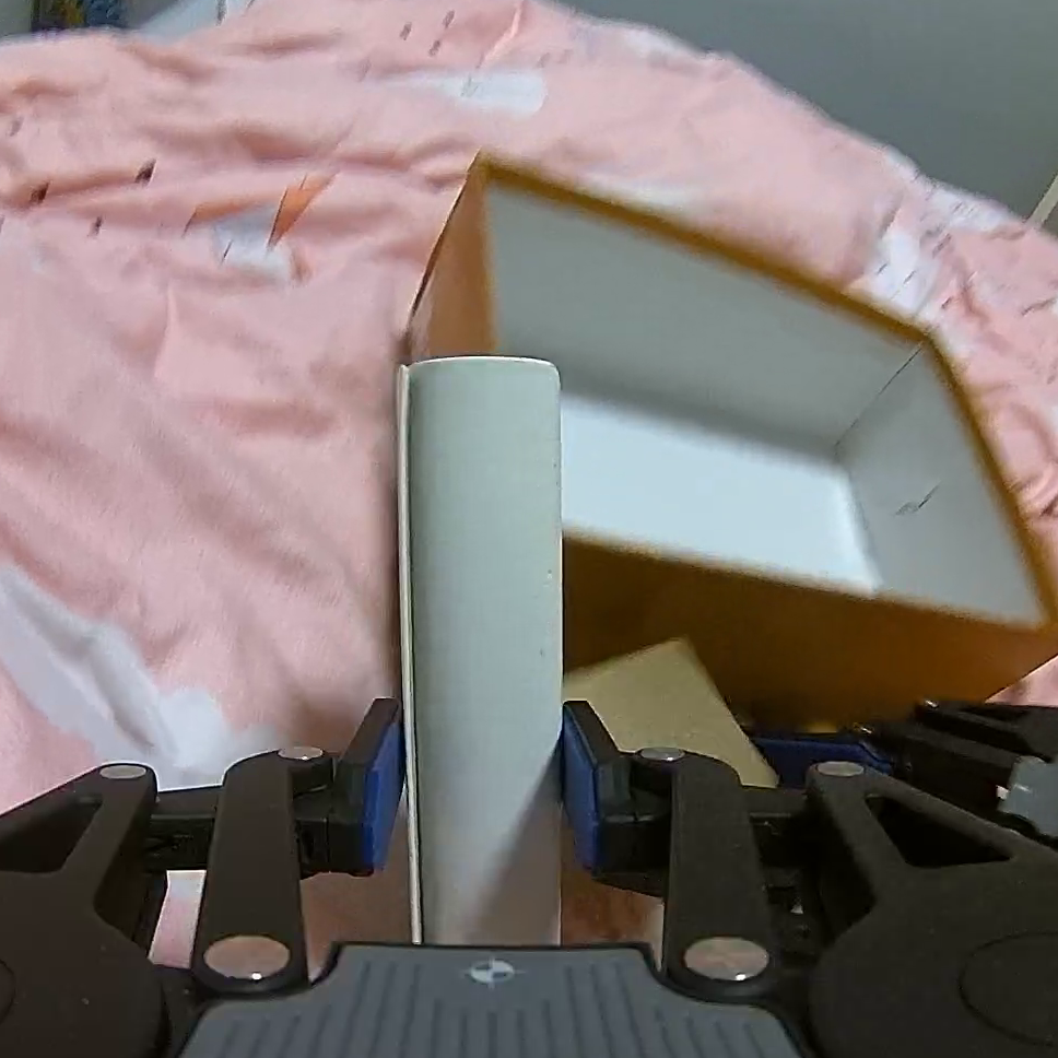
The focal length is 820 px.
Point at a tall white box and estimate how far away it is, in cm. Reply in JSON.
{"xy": [502, 588], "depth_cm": 12.9}
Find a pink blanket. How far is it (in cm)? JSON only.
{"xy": [28, 365], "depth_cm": 23.1}
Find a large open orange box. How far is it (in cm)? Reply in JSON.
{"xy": [794, 606], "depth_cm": 26.0}
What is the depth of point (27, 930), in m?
0.06
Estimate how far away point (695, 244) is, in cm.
38.6
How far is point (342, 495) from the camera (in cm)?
33.0
